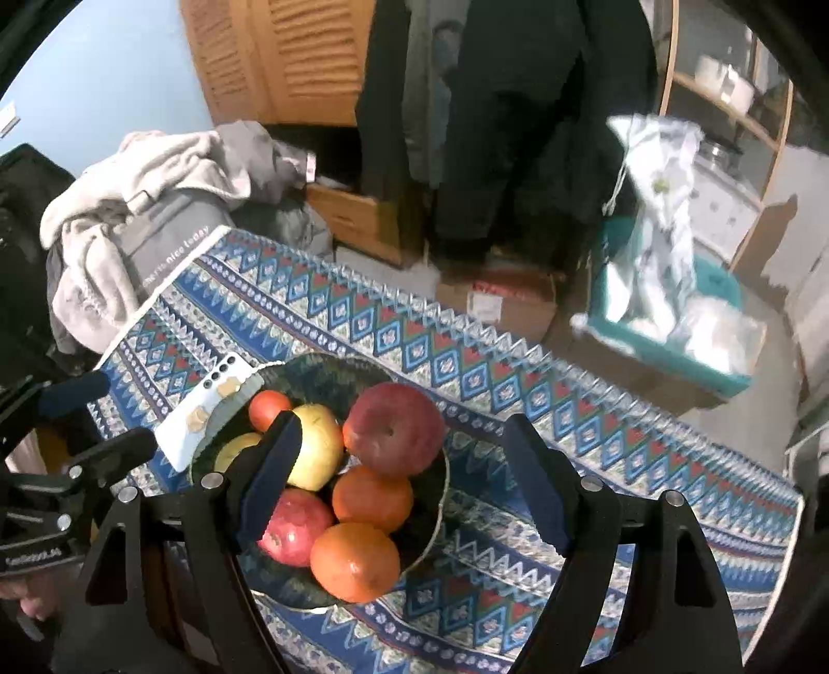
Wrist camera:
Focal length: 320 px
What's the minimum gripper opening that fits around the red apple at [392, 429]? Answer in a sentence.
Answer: Edge to edge, the red apple at [392, 429] spans 7.0 cm.
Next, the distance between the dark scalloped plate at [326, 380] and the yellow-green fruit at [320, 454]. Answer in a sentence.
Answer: distance from the dark scalloped plate at [326, 380] to the yellow-green fruit at [320, 454] is roughly 11.2 cm
